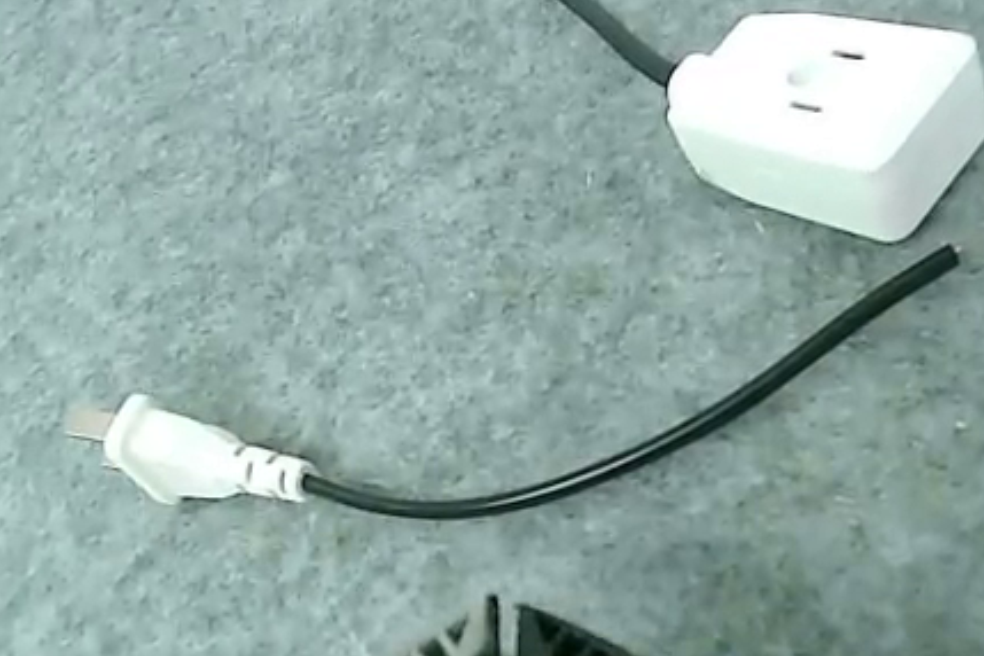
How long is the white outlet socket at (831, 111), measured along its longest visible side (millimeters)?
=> 52 millimeters
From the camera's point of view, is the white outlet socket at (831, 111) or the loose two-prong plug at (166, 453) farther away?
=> The loose two-prong plug
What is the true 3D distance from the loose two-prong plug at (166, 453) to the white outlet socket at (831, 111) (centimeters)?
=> 14 centimeters
